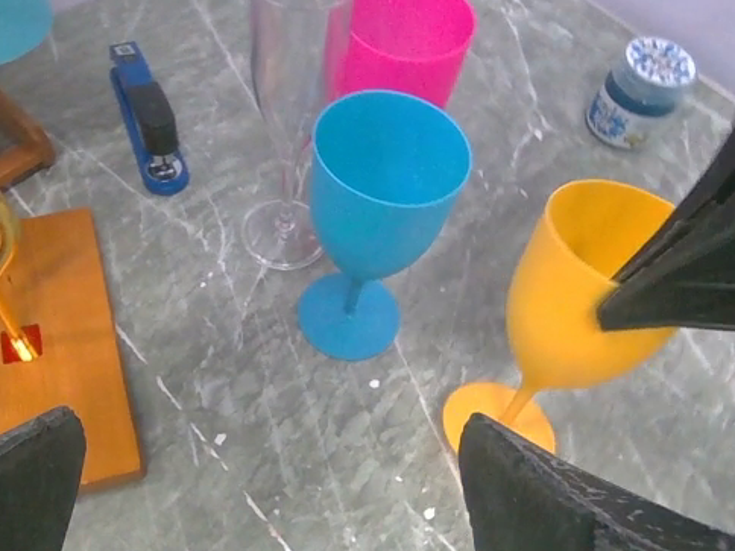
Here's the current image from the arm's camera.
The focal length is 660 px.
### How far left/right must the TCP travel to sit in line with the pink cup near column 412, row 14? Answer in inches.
3.1 in right

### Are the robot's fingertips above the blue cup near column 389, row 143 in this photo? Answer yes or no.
no

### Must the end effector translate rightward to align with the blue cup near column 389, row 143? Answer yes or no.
yes

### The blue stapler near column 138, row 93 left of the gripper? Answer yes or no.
yes

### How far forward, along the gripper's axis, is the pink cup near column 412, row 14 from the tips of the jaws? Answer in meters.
~0.359 m

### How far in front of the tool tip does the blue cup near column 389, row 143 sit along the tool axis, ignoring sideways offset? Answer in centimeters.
~24.9 cm

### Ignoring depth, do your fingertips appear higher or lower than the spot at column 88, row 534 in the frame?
higher

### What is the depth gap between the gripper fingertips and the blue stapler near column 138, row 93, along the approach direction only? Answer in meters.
~0.384 m

